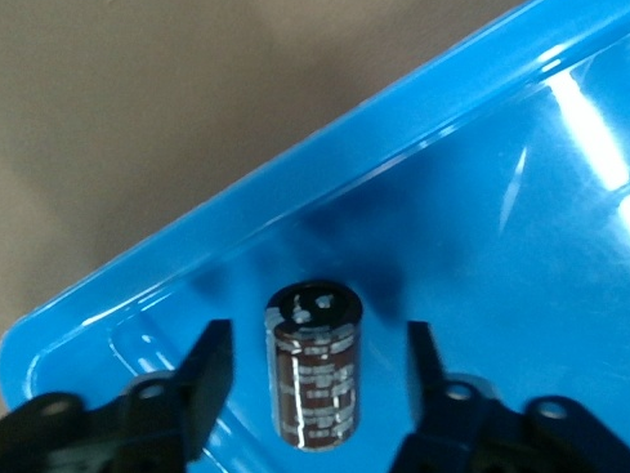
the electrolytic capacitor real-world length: 52 millimetres
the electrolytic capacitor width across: 27 millimetres
